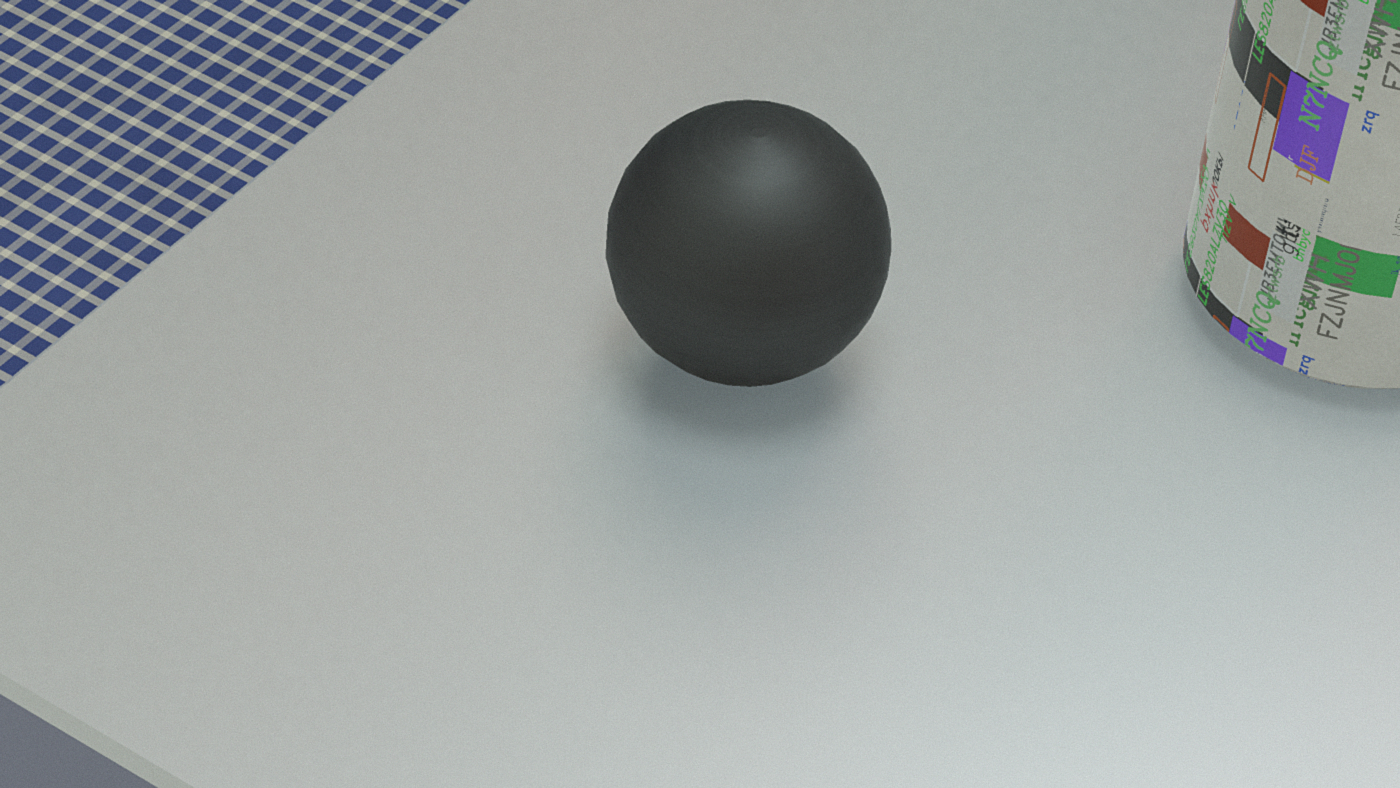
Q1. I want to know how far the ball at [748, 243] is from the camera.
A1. 519mm

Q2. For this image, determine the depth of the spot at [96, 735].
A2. 491mm

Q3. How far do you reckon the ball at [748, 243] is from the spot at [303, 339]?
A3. 85mm

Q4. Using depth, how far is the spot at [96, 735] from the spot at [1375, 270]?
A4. 219mm

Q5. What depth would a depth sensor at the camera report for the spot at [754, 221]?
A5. 519mm

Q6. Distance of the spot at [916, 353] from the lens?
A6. 561mm

